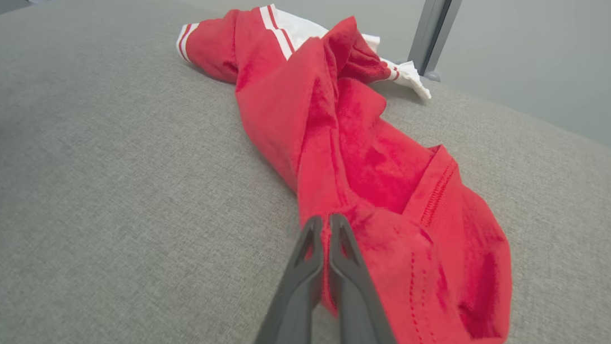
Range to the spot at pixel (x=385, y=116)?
253 mm
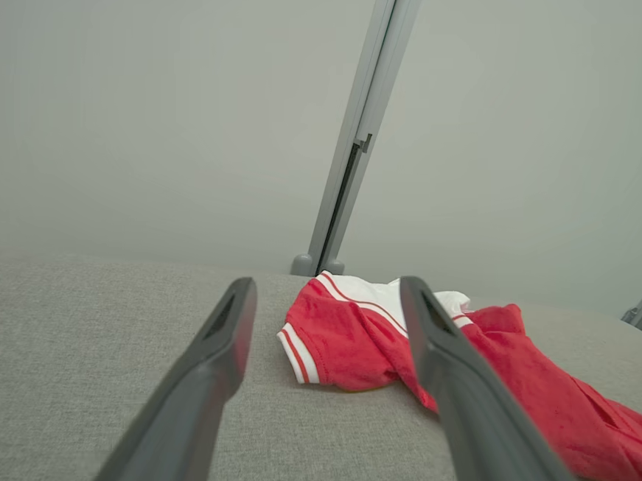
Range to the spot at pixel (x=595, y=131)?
729 mm
